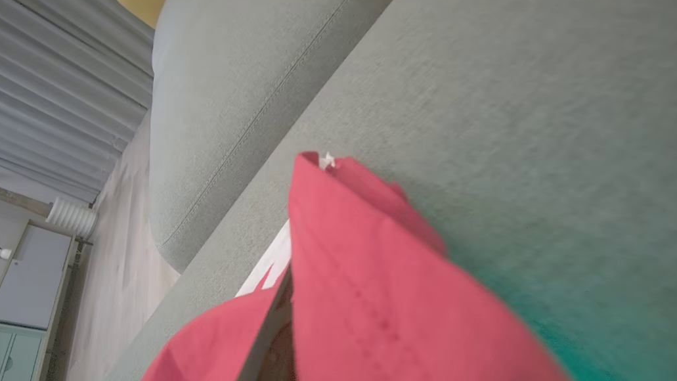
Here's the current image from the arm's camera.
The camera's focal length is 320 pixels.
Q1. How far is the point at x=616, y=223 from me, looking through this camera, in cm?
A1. 9.3 centimetres.

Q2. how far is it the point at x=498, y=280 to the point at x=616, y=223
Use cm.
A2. 3.5 centimetres.

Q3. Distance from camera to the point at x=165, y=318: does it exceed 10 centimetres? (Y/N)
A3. Y.

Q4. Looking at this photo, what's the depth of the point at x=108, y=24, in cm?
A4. 282.6 centimetres.

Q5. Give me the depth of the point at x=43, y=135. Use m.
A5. 2.963 metres.

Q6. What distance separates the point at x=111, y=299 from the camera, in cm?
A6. 162.3 centimetres.

